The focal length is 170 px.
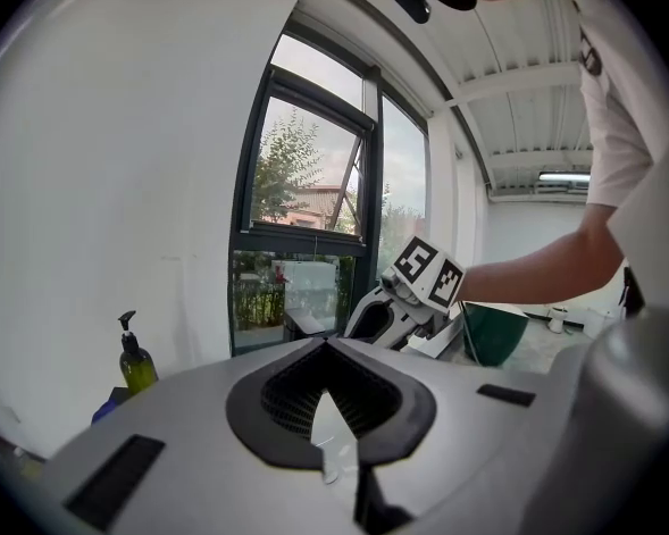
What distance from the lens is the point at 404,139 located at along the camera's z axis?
1.355m

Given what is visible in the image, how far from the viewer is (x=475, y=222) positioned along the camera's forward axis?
1913mm

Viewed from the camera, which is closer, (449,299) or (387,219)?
(449,299)

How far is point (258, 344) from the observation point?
2.823 ft

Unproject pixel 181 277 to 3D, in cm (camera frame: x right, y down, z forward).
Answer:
(-33.4, 2.7, 29.5)

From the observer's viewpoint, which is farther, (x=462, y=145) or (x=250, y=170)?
(x=462, y=145)

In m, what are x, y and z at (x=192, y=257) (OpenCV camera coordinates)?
(-0.310, -0.019, 0.305)

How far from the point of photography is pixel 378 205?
3.187 ft

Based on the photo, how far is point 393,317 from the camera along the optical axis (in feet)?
0.740

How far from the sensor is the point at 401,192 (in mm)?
1392

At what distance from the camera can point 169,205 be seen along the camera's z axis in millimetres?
257

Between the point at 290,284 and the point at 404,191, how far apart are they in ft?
4.236

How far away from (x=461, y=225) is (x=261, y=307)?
252.4 centimetres

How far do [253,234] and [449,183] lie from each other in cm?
161.2

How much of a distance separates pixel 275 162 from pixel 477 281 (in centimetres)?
85.3

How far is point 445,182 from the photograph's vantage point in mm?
1295

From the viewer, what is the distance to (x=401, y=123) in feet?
4.285

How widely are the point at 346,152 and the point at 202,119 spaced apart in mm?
872

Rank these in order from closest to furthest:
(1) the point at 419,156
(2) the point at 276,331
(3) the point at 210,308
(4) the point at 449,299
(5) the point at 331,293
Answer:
(4) the point at 449,299 → (3) the point at 210,308 → (2) the point at 276,331 → (5) the point at 331,293 → (1) the point at 419,156

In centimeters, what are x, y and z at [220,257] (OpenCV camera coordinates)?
(-25.9, -2.1, 34.4)

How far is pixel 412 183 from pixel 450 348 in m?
1.924

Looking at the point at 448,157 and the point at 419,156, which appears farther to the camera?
the point at 419,156

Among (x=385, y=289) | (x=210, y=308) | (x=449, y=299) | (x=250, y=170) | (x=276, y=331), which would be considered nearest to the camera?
(x=449, y=299)
